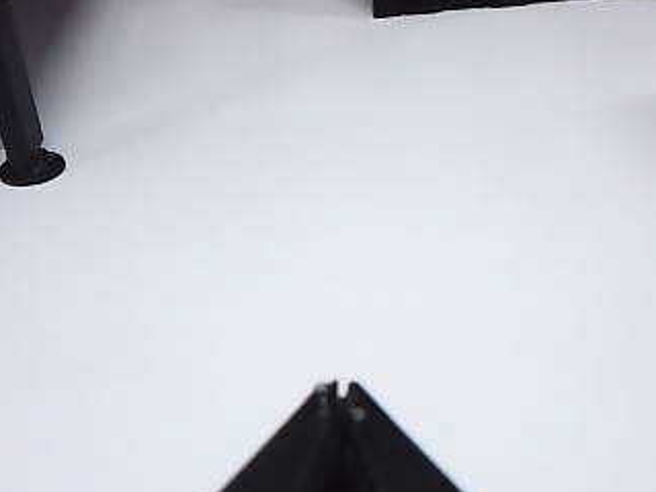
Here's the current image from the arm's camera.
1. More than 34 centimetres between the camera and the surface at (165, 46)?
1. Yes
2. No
1.
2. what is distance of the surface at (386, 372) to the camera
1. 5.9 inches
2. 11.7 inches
2.
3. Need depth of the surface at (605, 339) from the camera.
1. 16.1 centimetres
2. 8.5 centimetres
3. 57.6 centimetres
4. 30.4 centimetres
4.
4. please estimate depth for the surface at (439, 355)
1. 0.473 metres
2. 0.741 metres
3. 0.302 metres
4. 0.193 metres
3.
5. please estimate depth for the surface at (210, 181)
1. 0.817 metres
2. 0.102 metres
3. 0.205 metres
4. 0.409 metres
4.
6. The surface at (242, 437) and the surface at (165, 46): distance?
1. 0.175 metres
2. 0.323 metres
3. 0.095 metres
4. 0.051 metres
2.
